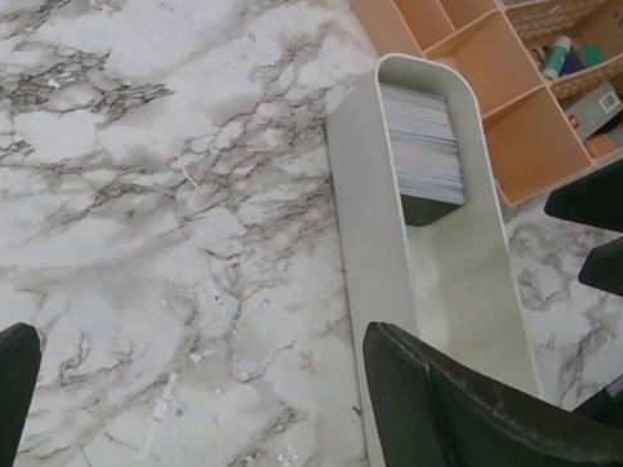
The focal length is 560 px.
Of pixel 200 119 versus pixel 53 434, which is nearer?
pixel 53 434

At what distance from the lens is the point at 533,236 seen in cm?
59.2

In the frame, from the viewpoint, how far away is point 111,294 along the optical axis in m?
0.357

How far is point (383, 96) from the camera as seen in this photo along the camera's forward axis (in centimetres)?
46.8

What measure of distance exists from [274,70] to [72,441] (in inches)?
13.58

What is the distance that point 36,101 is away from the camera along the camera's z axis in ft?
1.241

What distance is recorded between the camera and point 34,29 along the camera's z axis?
397 millimetres

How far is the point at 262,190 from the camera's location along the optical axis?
44.8cm

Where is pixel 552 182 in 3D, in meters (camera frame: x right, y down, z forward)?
(0.207, -0.043, 0.523)

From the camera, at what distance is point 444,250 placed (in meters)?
0.494

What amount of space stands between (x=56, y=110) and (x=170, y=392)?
0.707ft

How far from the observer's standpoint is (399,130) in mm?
463

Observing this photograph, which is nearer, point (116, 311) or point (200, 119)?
point (116, 311)

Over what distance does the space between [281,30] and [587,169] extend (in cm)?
29.5

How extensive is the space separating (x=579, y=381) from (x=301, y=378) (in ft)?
0.974

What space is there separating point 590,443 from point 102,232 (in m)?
0.345

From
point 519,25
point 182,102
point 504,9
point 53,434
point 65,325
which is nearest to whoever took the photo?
point 53,434

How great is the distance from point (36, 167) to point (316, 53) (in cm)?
28.3

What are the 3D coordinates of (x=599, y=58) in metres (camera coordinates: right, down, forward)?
(0.335, -0.205, 0.724)

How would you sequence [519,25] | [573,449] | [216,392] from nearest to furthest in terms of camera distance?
[573,449], [216,392], [519,25]

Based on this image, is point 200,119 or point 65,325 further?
point 200,119

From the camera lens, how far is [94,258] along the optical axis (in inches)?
14.14

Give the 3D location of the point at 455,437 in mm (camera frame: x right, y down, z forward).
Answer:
(24, 34, 95)
